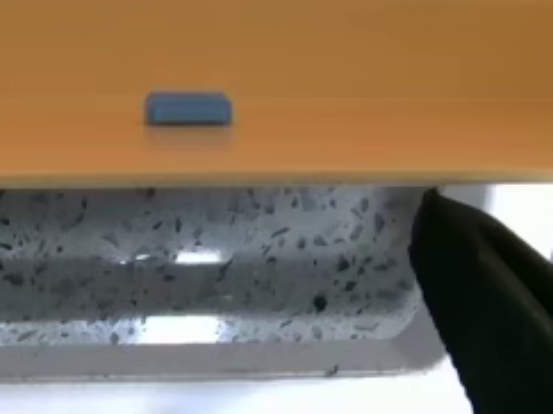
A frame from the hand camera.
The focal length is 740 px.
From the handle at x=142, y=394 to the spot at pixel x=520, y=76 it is 11 cm.
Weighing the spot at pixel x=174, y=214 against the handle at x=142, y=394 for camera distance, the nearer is the handle at x=142, y=394.
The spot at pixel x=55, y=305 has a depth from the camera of 16 cm.
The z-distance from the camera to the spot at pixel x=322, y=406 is 15 cm.
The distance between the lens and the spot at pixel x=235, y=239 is 17 cm.
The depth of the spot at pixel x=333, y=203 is 18 cm.
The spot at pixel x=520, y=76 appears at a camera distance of 18 cm.
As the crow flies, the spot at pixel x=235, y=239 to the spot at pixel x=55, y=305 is 4 cm.
